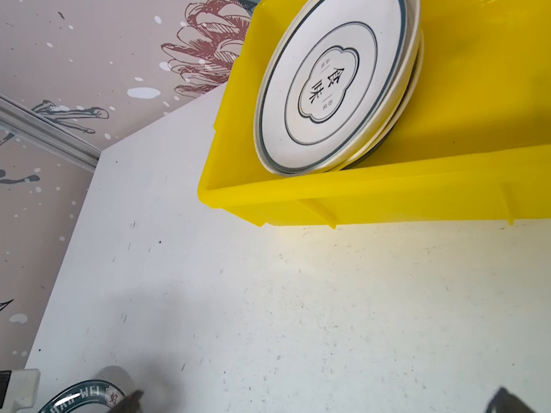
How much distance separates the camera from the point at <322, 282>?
Approximately 33.4 centimeters

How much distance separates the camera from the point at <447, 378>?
Approximately 23.4 centimeters

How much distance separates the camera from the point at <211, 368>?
Approximately 38.5 centimeters

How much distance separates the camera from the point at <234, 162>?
Approximately 36.8 centimeters

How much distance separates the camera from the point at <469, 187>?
Approximately 20.3 centimeters

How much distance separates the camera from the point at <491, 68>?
Approximately 29.4 centimeters

